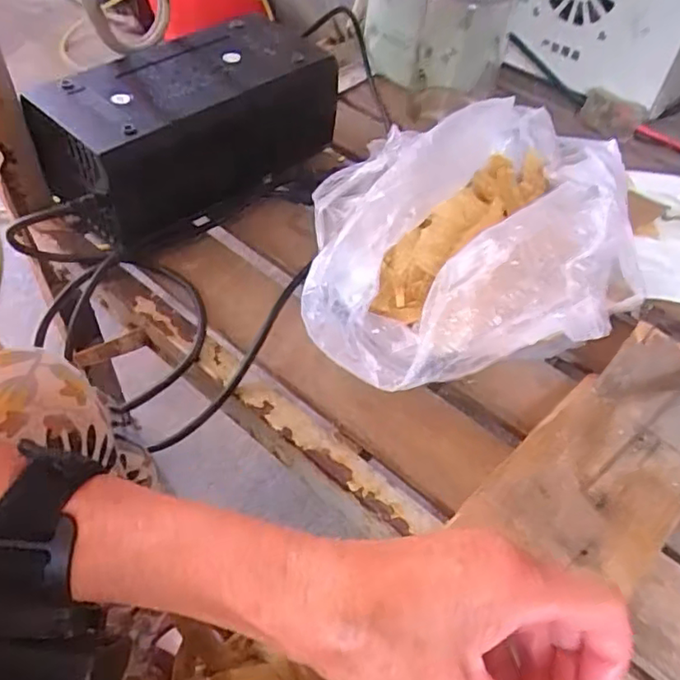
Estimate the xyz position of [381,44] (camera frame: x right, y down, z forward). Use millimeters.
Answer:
(40, -284, 585)

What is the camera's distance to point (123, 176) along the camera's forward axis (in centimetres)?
40.6

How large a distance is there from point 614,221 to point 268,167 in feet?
0.869

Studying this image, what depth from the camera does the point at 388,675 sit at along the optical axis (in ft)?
0.627

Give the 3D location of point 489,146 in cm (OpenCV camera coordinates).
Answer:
(11.8, -15.2, 48.0)

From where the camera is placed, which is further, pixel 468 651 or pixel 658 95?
pixel 658 95

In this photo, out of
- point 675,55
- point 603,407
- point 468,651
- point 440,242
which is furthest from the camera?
point 675,55

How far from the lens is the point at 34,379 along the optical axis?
0.899ft

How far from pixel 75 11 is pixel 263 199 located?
1.425 metres

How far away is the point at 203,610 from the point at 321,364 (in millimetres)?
206

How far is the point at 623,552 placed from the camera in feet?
1.008

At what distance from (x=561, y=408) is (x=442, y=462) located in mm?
78

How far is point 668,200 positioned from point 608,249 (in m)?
0.204

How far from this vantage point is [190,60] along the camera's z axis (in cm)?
45.7

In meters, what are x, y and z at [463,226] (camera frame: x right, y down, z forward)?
(0.083, -0.076, 0.409)

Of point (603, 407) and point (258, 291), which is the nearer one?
point (603, 407)

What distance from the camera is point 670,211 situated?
503mm

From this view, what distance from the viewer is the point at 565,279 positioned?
13.87 inches

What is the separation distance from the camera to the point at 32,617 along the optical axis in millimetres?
210

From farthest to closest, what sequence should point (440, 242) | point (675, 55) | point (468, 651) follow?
1. point (675, 55)
2. point (440, 242)
3. point (468, 651)

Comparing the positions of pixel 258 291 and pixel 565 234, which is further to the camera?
pixel 258 291

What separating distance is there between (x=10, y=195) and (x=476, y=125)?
35.1cm

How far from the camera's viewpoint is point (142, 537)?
201mm
